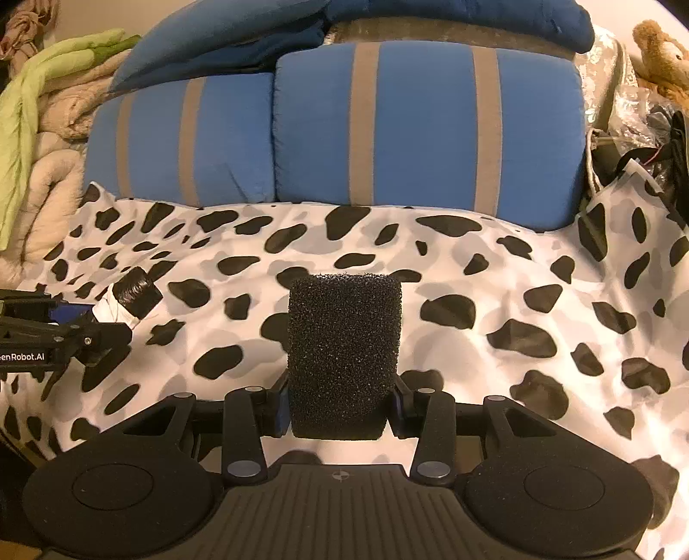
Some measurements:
dist pixel x=81, y=412 to pixel x=162, y=286 in centimetres? No need to be exact. Tell me briefly.
It comes to 23 cm.

how far away is pixel x=332, y=311 from the camera in this shot
Give it in centimetres. No need to be exact. Tell me briefly.
Roughly 10 cm.

I want to know how far pixel x=162, y=286 is from the camera. Give it in centimetres. No need to be exact. Tell me briefly.
It's 45 cm away.

does pixel x=320, y=160 sit closer to the lens than pixel x=525, y=330 does
no

Depth to pixel x=498, y=51, please. Give it in centimetres. No need to be exact. Tell me briefly.
I'd estimate 39 cm.

Tell me the distance from the viewpoint to pixel x=81, y=412. Give it in centimetres. No need to be exact. Tell me briefly.
Somewhere near 29 cm.

Pixel x=485, y=103: less than 20 cm from camera?
no

